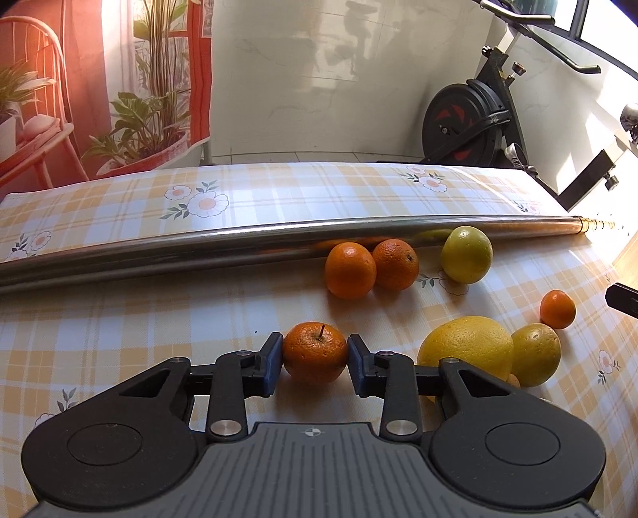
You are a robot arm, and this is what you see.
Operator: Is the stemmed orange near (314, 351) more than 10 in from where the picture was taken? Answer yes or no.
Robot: no
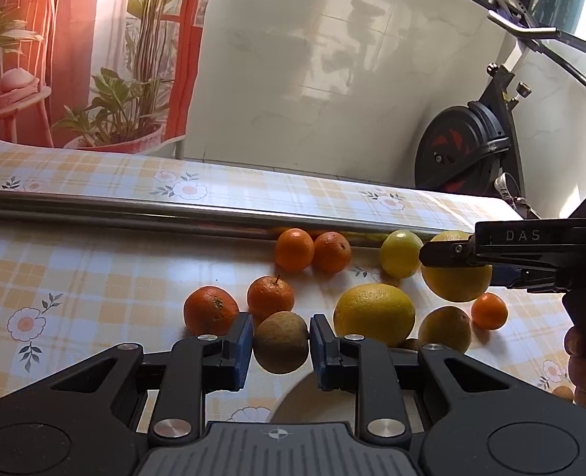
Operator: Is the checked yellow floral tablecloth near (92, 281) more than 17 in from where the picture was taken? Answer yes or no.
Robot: no
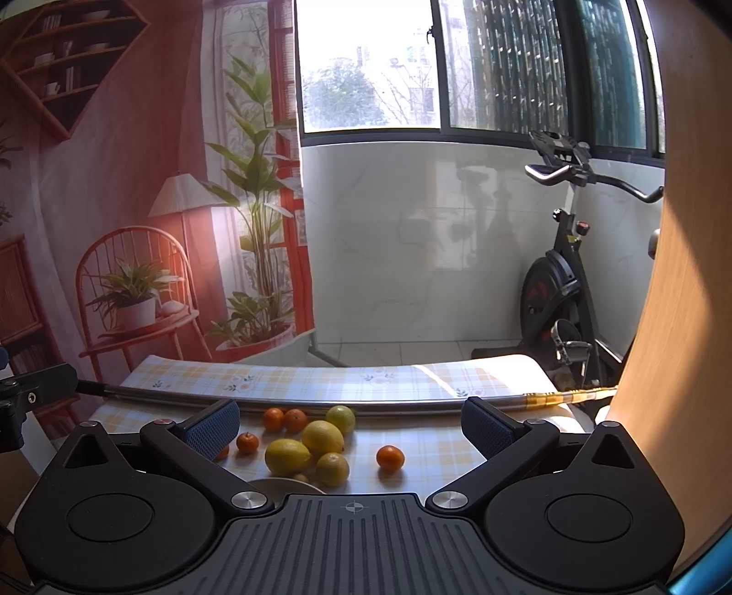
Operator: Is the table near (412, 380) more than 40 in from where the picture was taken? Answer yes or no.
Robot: no
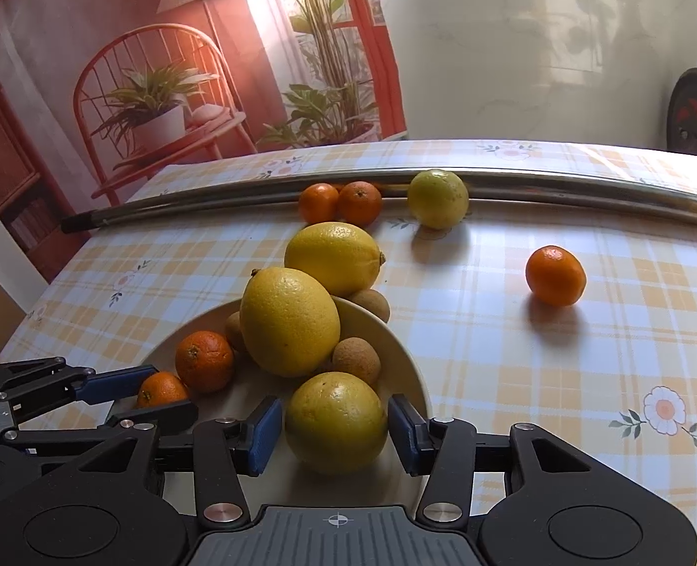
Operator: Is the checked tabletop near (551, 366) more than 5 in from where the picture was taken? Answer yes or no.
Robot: yes
